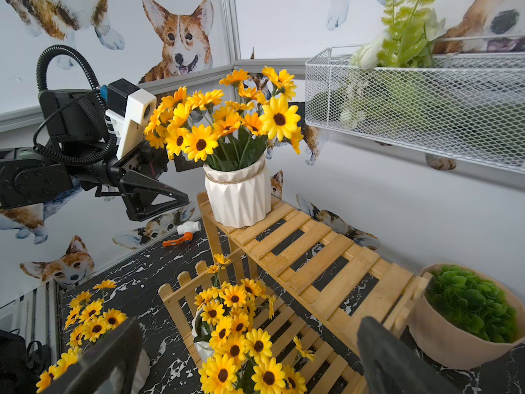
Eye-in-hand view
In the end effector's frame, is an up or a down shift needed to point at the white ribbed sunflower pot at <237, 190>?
Shift down.
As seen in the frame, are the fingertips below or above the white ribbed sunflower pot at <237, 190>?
In the frame, the fingertips are below the white ribbed sunflower pot at <237, 190>.
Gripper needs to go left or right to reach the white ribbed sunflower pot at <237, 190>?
Left.
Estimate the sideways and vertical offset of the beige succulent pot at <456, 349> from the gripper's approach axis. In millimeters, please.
Move the gripper 324 millimeters to the right and 260 millimeters down.
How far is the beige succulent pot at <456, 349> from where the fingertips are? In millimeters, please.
443 millimeters from the fingertips.
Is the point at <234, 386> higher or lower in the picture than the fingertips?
The point at <234, 386> is lower in the picture.
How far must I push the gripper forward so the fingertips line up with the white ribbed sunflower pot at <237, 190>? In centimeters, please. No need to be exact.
Approx. 19 centimeters.
